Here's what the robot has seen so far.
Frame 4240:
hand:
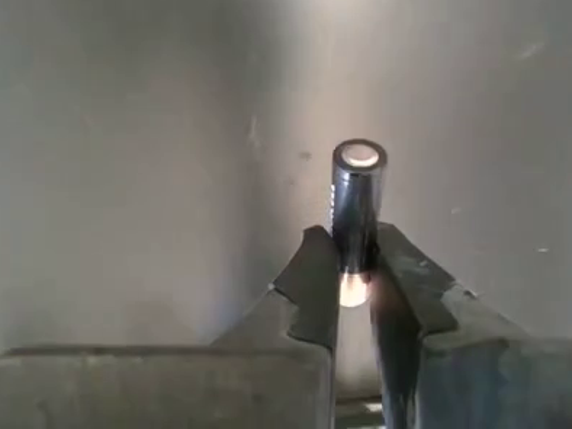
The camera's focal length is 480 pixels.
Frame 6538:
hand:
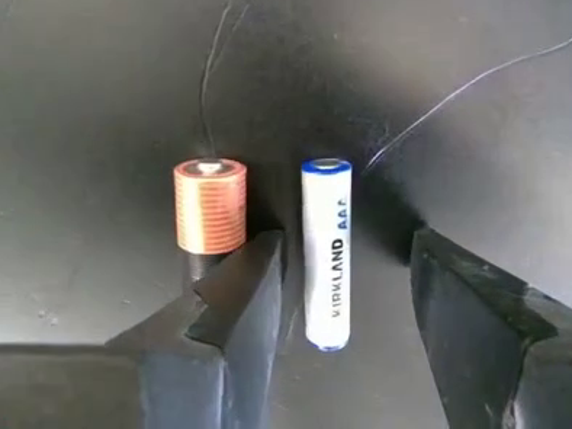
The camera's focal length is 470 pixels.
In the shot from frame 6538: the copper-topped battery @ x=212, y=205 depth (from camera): 3 in
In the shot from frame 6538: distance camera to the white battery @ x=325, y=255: 4 in
